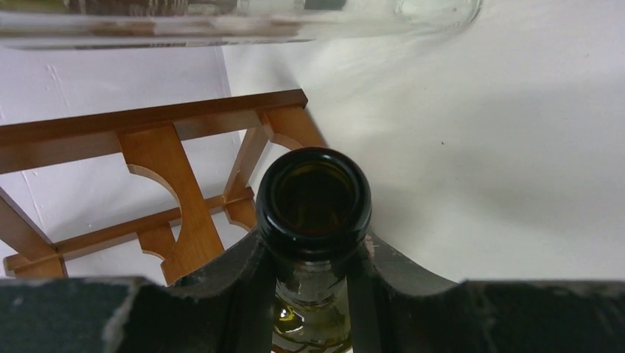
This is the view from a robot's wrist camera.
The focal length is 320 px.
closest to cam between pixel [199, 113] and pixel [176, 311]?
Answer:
Should be pixel [176, 311].
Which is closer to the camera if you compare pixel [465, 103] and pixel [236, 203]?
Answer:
pixel [465, 103]
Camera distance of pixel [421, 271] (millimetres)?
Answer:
Around 79mm.
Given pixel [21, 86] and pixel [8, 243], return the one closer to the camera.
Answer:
Pixel [8, 243].
